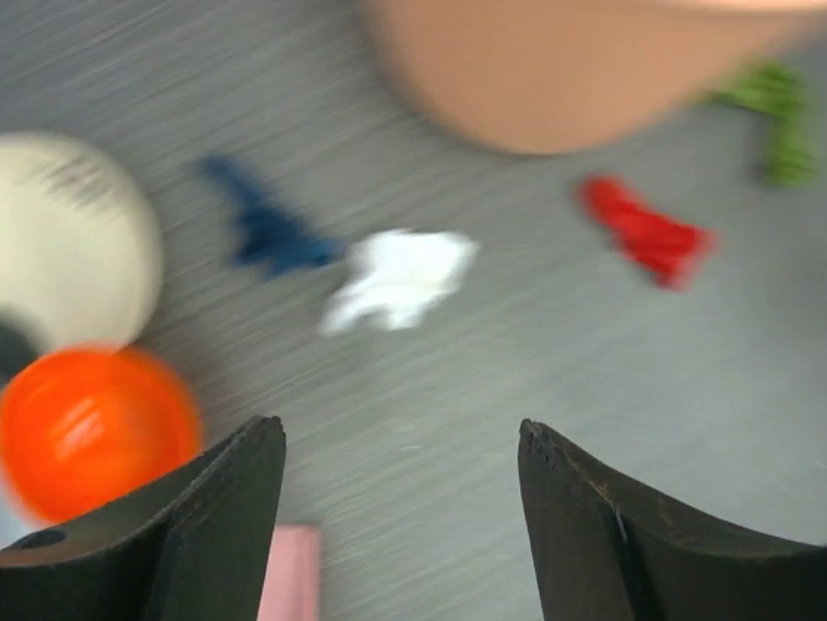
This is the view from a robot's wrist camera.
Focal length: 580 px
the orange bowl seen at (92, 424) z distance from camera ... 330 millimetres
fingertip-to-blue scrap seen at (274, 235) lateral offset ... Left: 79 millimetres
required lateral move for the orange bowl seen at (92, 424) ... Left
left/right shift for the white scrap seen at (406, 272) ... Right: 1 millimetre
